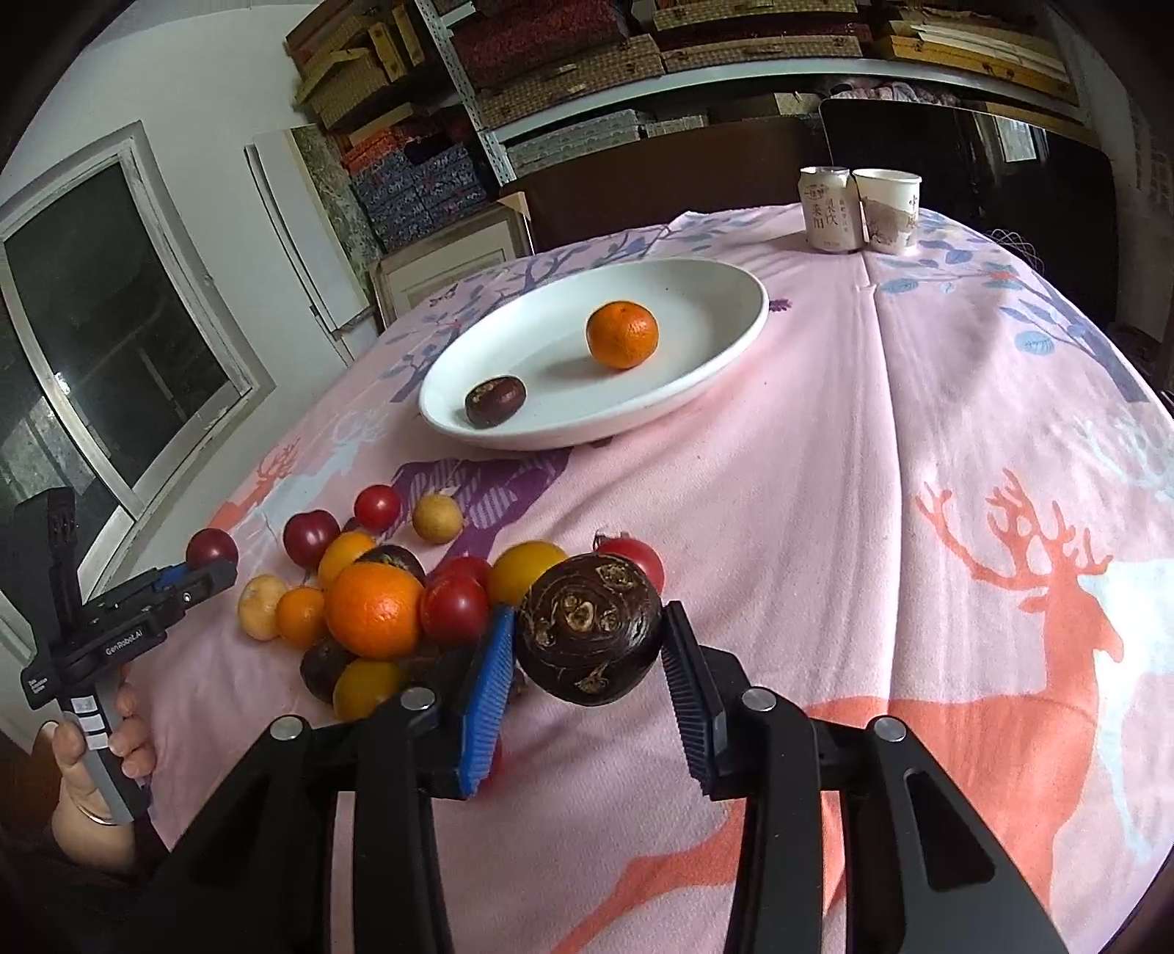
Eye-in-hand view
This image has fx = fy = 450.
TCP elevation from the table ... 34 mm
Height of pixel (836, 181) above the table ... 79 mm
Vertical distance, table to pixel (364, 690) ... 28 mm
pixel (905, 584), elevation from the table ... 0 mm
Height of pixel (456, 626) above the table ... 30 mm
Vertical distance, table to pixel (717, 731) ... 64 mm
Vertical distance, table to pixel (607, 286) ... 24 mm
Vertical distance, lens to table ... 144 mm
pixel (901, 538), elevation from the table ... 0 mm
